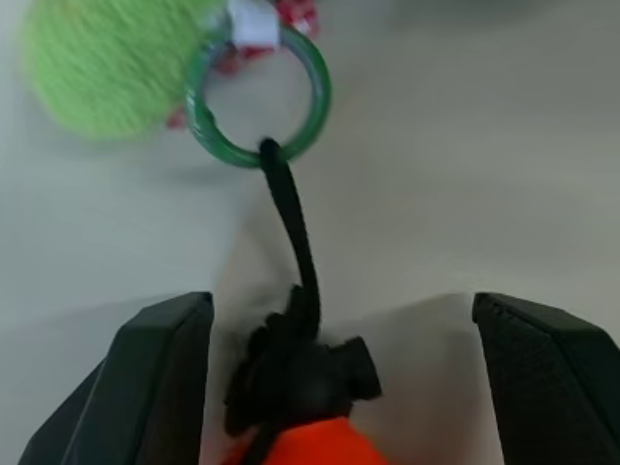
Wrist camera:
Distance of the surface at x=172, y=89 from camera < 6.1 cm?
No
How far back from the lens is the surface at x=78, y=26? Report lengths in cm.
Approx. 10.3 cm
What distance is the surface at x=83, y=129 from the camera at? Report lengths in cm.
Approx. 11.0 cm
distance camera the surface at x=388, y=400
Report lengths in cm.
Approx. 11.0 cm
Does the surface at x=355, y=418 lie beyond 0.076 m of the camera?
Yes
